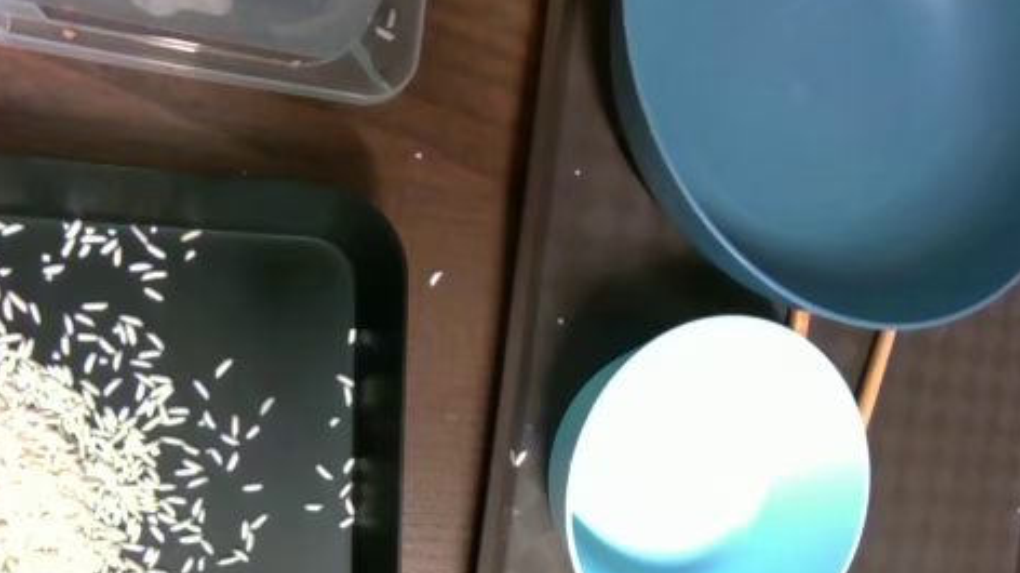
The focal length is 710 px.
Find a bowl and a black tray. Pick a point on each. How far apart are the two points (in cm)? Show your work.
Bowl: pixel (709, 457), depth: about 28.0 cm
Black tray: pixel (292, 280), depth: about 23.0 cm
Difference across the image: about 16.4 cm
Depth difference = 28.0 - 23.0 = 5.0 cm
Total distance = sqrt(difference across the image^2 + depth difference^2) = sqrt(16.4^2 + 5.0^2) = 17.1 cm
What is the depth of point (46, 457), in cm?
20.9
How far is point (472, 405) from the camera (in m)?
0.256
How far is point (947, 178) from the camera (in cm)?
29.3
